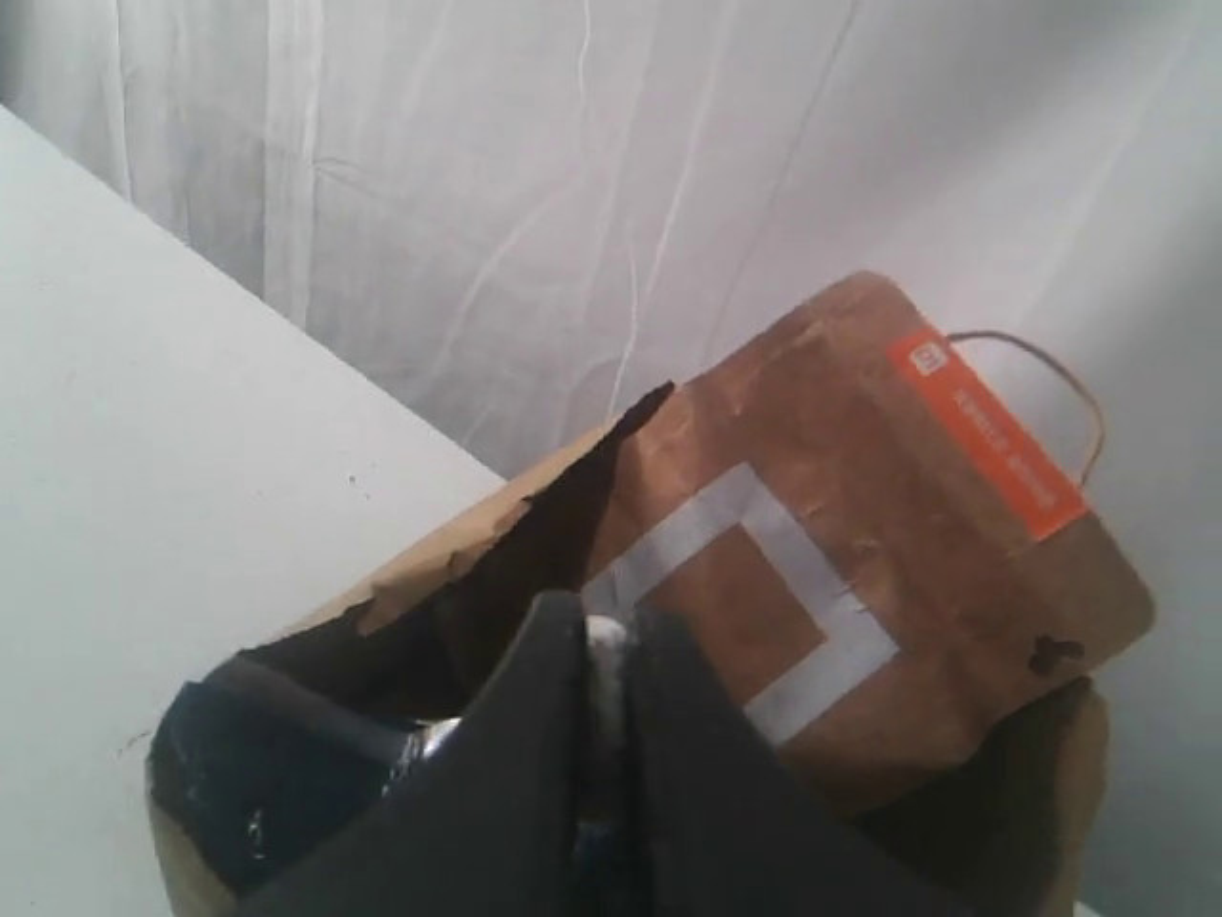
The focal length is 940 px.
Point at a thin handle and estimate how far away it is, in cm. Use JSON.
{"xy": [1041, 354], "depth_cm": 49.8}
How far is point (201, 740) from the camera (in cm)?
17.2
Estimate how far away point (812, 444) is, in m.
0.268
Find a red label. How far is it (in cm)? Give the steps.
Position in the image: (978, 421)
Edge pixels: (910, 336), (1064, 524)
Size in the image = √((1064 − 910)² + (524 − 336)²) = 243 px
True size ≈ 6.4 cm
Distance = focal length × true size ÷ size in the image = 940 × 6.4 ÷ 243 = 24.8 cm
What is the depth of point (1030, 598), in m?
0.247
